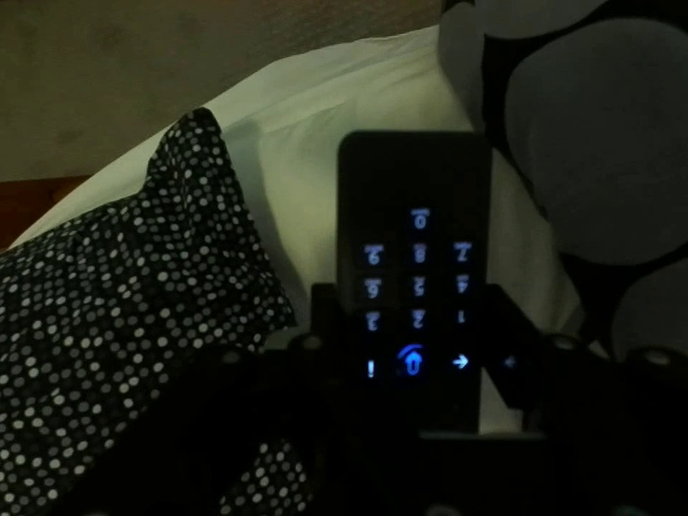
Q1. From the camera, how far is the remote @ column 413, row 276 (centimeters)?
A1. 14.9 cm

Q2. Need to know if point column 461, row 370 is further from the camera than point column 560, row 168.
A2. No

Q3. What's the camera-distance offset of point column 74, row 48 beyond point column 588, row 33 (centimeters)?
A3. 98.0 cm

